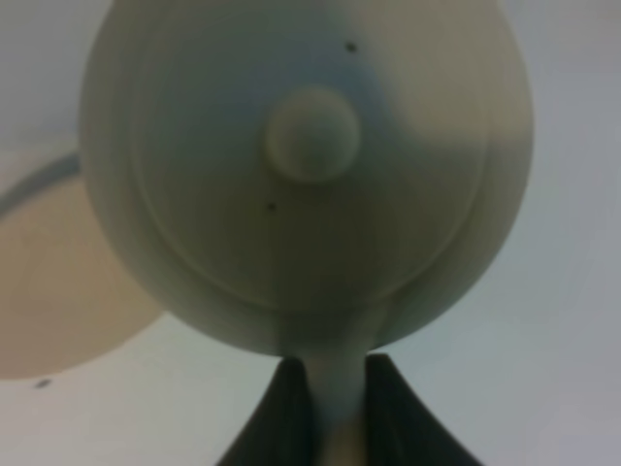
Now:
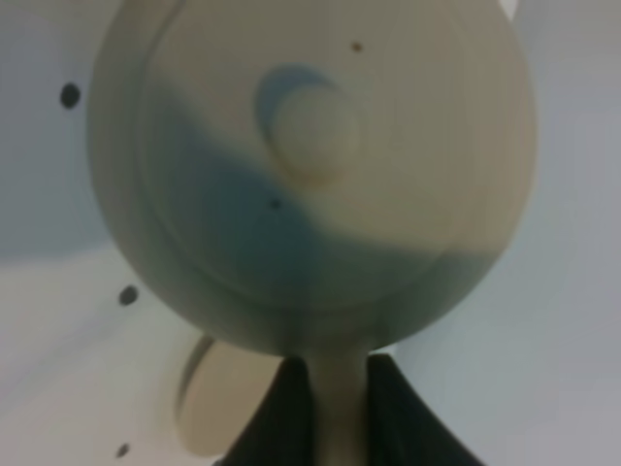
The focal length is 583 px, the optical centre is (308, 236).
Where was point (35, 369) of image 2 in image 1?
out of view
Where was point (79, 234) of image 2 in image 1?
out of view
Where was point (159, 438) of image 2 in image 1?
out of view
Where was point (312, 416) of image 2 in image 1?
on the gripper
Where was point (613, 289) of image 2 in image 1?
[591, 266]
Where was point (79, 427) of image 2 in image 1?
out of view
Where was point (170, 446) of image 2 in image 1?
out of view
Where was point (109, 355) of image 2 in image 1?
out of view
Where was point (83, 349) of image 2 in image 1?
out of view
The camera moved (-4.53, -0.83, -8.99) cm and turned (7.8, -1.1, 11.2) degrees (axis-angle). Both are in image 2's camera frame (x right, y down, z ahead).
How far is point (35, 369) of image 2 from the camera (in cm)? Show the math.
In image 1: out of view, so can't triangulate
Estimated depth ≈ 19.0 cm
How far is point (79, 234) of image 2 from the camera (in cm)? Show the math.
In image 1: out of view, so can't triangulate
Estimated depth ≈ 17.7 cm
